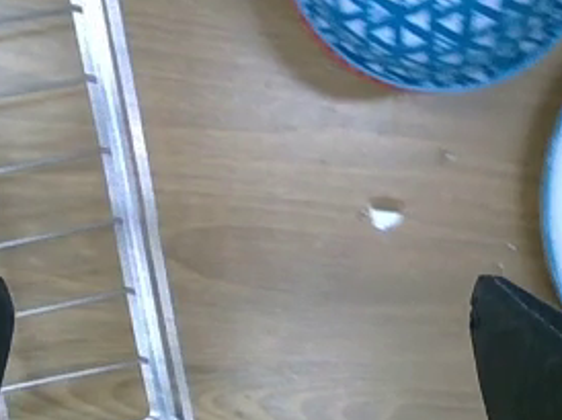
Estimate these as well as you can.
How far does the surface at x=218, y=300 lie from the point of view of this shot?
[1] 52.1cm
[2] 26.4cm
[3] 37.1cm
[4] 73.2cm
3
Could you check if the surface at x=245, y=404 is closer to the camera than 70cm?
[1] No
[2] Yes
2
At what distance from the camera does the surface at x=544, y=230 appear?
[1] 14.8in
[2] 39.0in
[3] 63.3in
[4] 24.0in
1
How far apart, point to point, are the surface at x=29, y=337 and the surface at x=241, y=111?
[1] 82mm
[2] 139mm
2
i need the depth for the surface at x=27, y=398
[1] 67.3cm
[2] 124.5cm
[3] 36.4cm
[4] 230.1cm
3
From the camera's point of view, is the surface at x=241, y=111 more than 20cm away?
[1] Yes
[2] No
1
